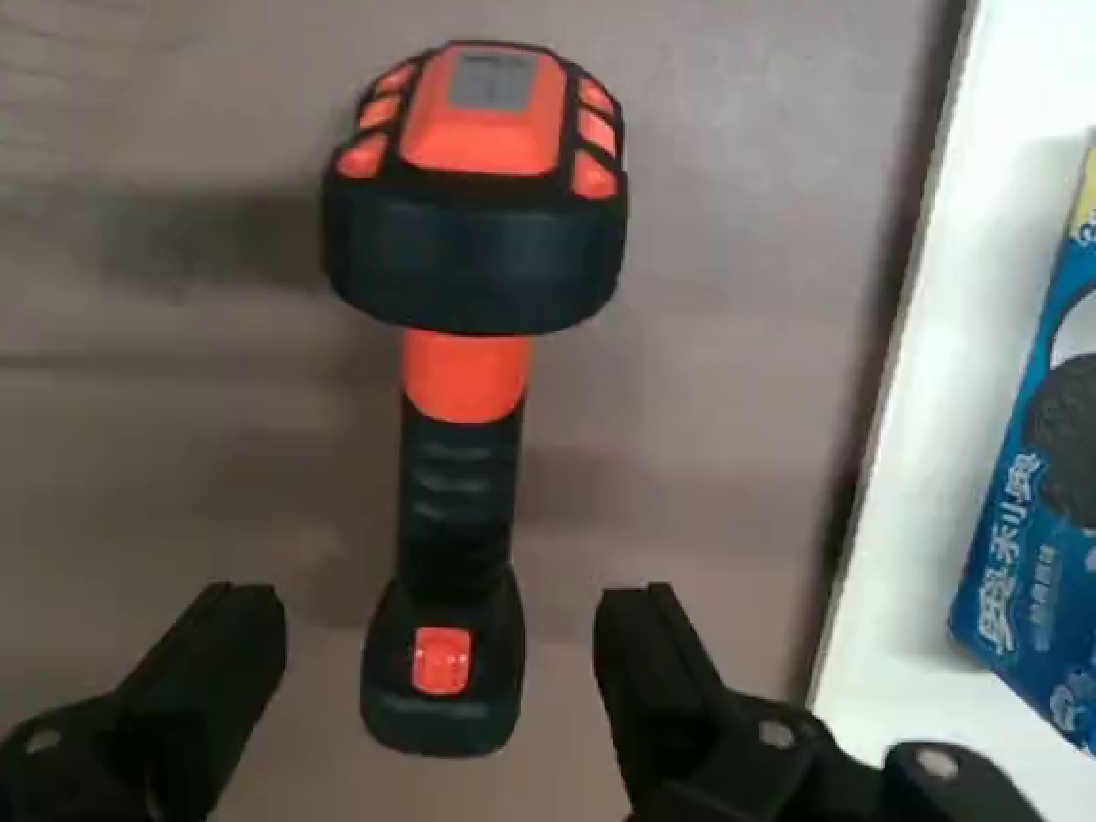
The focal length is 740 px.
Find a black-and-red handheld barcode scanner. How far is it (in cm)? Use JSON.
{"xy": [476, 194], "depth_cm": 14.8}
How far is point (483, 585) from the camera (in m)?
0.20
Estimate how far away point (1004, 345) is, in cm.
23.8
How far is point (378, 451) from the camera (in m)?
0.26
